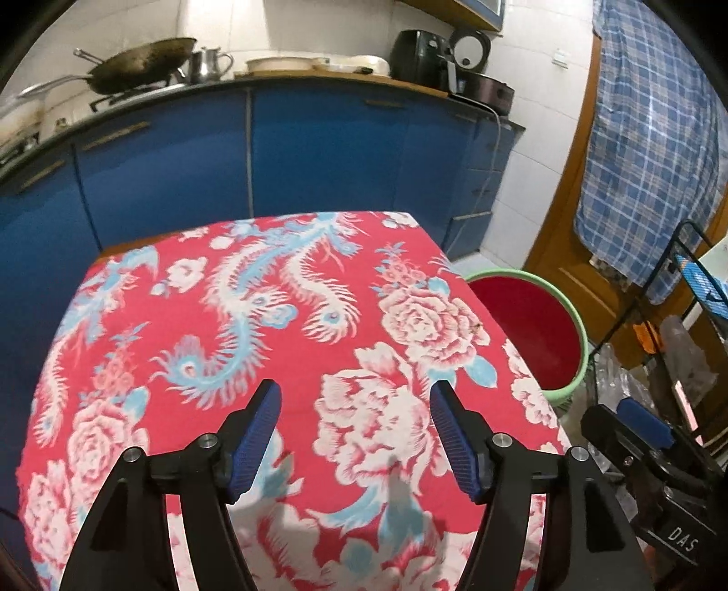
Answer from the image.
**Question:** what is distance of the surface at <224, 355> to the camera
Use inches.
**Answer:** 9.3 in

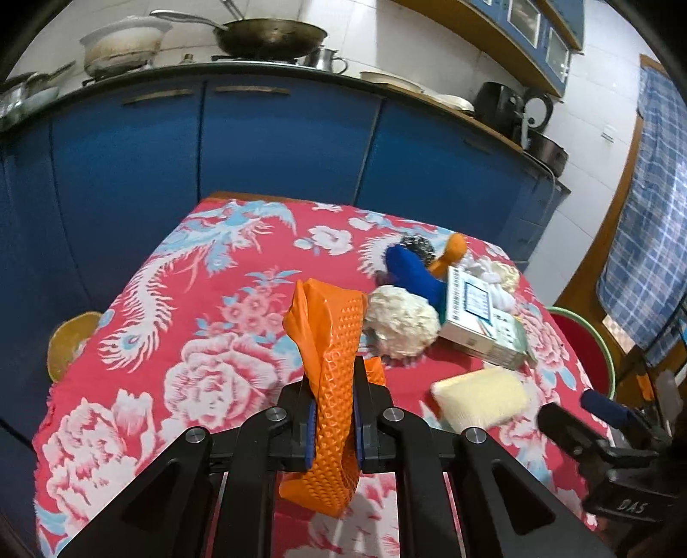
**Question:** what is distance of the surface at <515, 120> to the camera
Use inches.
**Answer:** 29.9 in

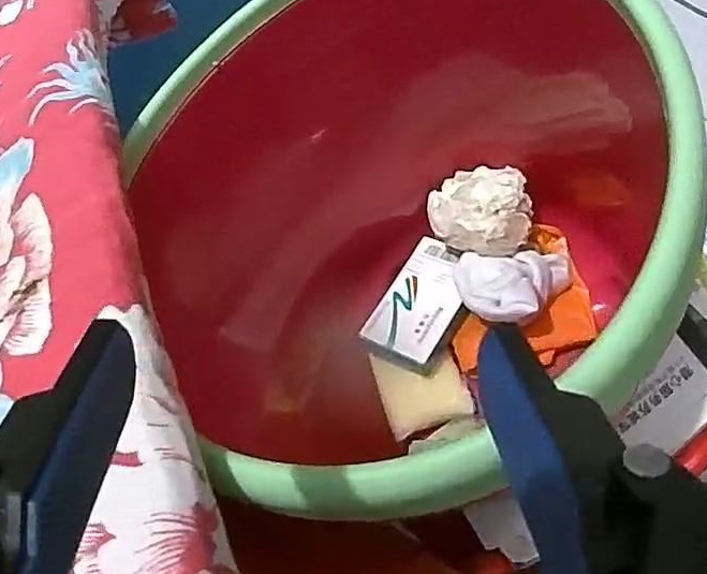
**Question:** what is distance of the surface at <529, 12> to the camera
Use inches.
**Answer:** 10.5 in

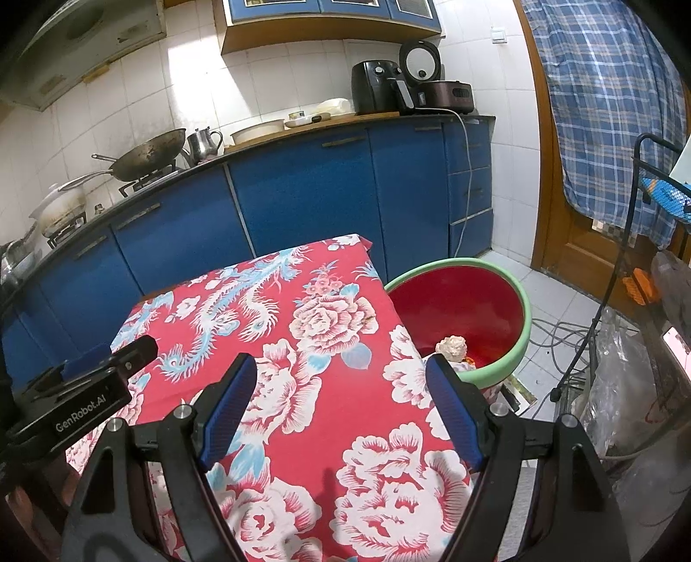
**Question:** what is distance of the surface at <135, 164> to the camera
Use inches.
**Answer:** 22.6 in

